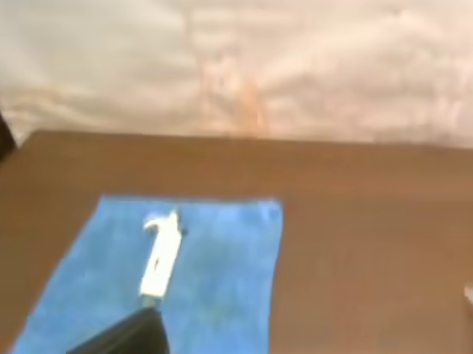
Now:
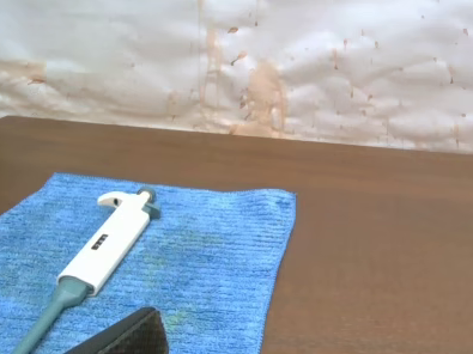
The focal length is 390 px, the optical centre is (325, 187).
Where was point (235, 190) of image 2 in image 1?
[237, 201]
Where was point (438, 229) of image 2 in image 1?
[384, 225]
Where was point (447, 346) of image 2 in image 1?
[378, 317]
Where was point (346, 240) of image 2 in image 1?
[319, 241]
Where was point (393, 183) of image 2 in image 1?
[355, 182]
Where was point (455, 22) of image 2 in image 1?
[405, 46]
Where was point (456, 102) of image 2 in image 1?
[407, 106]
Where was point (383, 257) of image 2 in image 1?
[344, 254]
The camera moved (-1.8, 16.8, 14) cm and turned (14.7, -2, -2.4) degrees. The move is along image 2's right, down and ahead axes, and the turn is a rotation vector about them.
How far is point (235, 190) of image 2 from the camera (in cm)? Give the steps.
Same point in image 1: (237, 201)
Lens distortion: small
Without the rotation = (237, 201) rotated by (-14.7, 2, 2.4) degrees = (245, 300)
Parallax in y = 300 - 190 = 110 px
Pixels from centre = 300 - 187 = 113 px
Depth = (focal length * move down - pixels from centre * move ahead) / parallax = (390 * 16.8 - 113 * 14) / 110 = (6552 - 1582) / 110 = 4970 / 110 = 45.2 cm
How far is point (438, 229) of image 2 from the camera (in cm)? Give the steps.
Same point in image 1: (384, 225)
Lens distortion: small
Without the rotation = (384, 225) rotated by (-14.7, 2, 2.4) degrees = (398, 335)
Parallax in y = 335 - 229 = 106 px
Pixels from centre = 335 - 187 = 148 px
Depth = (focal length * move down - pixels from centre * move ahead) / parallax = (390 * 16.8 - 148 * 14) / 106 = (6552 - 2072) / 106 = 4480 / 106 = 42.3 cm
